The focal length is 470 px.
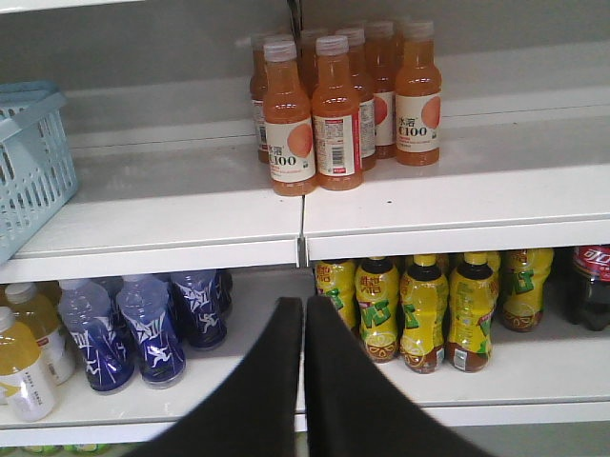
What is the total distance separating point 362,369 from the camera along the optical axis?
3.27 inches

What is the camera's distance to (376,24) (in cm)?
67.3

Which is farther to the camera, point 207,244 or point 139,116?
point 139,116

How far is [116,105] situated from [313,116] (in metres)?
0.417

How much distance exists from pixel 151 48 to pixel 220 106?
14.6 cm

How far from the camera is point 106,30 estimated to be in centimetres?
78.6

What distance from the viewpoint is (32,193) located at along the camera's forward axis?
606mm

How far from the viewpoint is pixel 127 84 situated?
826 mm

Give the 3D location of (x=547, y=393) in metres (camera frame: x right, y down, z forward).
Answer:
(0.350, 0.258, 0.678)

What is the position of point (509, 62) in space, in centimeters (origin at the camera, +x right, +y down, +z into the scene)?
(34.3, -25.2, 78.8)

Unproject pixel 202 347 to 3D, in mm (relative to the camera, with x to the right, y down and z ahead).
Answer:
(-173, 233, 817)

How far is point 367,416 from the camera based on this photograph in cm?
6.8

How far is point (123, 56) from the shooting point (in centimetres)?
80.5

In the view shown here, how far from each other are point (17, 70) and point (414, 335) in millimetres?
797

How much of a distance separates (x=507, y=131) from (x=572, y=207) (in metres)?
0.271

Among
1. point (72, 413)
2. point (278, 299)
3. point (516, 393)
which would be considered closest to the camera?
point (516, 393)

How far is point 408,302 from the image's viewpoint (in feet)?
2.240

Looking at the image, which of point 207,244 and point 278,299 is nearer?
point 207,244

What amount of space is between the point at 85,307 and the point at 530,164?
26.36 inches

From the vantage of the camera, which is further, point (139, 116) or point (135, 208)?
point (139, 116)

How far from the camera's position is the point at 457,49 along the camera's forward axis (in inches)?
30.83

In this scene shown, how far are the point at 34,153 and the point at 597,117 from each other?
0.871m

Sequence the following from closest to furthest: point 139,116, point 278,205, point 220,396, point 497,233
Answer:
point 220,396, point 497,233, point 278,205, point 139,116
